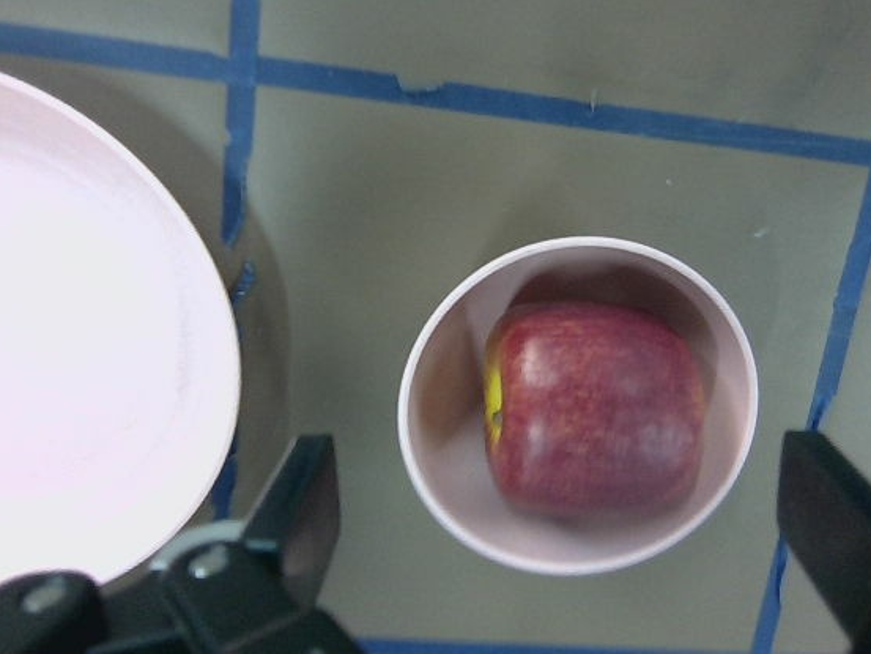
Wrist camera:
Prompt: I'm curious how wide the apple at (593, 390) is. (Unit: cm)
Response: 7.0 centimetres

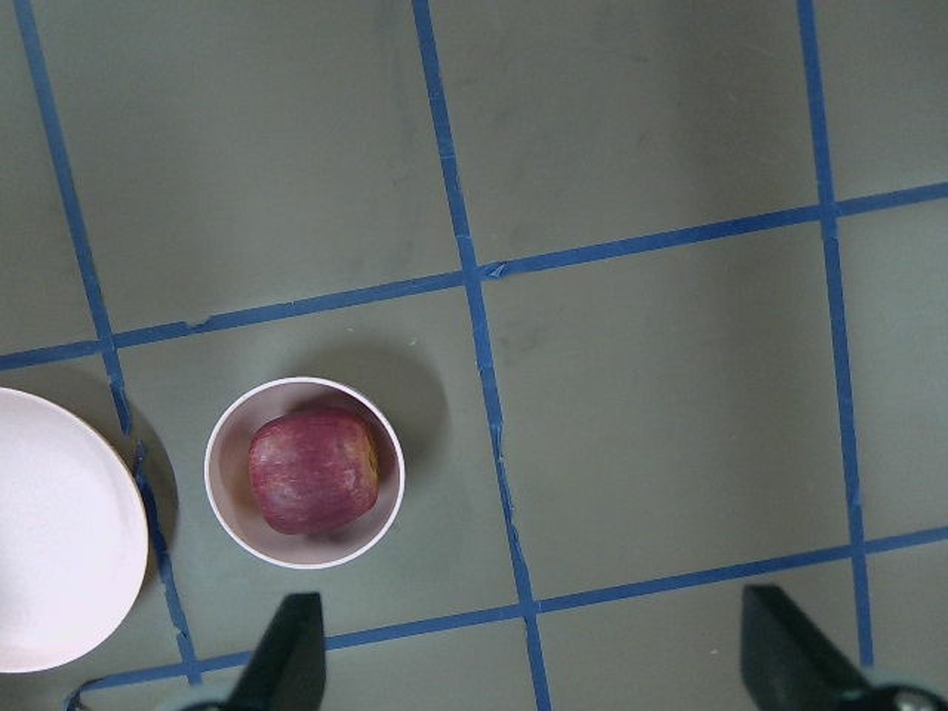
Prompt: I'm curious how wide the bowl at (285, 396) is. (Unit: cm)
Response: 11.8 centimetres

